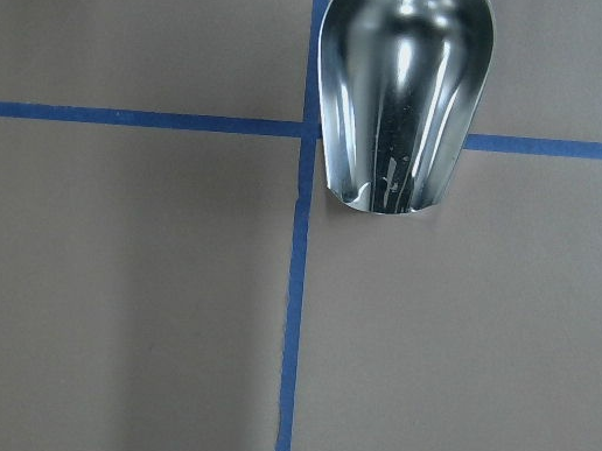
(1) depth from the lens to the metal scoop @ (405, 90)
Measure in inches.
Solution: Around 12.3 inches
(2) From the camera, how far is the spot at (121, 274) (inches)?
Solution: Around 14.1 inches
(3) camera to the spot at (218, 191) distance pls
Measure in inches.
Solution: Around 13.8 inches
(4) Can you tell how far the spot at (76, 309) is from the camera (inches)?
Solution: Around 14.2 inches
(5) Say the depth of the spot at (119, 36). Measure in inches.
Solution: Around 13.8 inches
